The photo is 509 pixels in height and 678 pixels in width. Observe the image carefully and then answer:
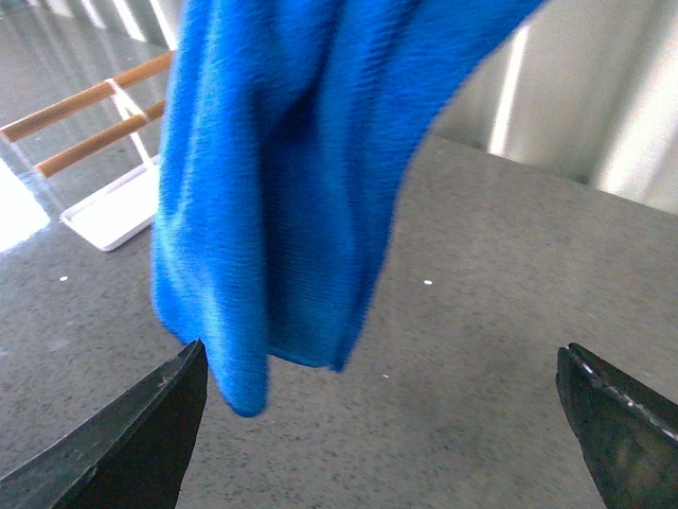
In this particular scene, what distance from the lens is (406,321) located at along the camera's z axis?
391 millimetres

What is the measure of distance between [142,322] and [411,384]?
0.261 meters

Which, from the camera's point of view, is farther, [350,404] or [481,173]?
[481,173]

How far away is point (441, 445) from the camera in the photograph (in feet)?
1.018

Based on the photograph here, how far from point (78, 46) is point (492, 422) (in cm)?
121.3

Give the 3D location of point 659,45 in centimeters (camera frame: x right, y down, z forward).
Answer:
(30.2, -20.2, 39.5)

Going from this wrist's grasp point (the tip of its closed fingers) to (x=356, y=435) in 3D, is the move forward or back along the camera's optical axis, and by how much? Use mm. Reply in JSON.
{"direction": "forward", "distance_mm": 221}

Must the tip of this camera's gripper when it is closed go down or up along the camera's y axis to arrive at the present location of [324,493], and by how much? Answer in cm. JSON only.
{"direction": "down", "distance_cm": 14.2}

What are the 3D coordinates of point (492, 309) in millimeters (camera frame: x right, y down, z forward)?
(142, 46, 391)

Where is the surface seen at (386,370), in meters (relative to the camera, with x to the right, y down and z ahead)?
(0.040, 0.094, 0.358)

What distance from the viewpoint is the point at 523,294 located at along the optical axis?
1.312ft

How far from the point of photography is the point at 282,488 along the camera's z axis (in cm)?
30.0

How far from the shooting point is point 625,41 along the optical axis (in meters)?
0.426

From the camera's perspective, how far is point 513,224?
1.533 ft

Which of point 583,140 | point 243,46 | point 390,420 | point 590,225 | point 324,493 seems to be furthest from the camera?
point 583,140

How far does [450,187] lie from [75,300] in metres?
0.443

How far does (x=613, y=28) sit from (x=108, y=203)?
0.608 metres

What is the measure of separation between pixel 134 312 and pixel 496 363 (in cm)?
34.4

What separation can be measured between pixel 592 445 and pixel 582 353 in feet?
0.062

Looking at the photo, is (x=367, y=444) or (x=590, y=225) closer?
(x=367, y=444)

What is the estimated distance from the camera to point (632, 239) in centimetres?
43.6

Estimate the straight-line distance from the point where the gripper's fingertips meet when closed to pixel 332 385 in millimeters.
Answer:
265

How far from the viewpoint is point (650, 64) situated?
1.338ft

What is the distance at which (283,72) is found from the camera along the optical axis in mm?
104

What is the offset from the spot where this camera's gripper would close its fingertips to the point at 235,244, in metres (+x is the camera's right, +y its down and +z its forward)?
(-0.037, -0.027, 0.018)

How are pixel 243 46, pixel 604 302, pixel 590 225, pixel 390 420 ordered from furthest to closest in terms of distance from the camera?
pixel 590 225
pixel 604 302
pixel 390 420
pixel 243 46

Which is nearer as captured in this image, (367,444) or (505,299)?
(367,444)
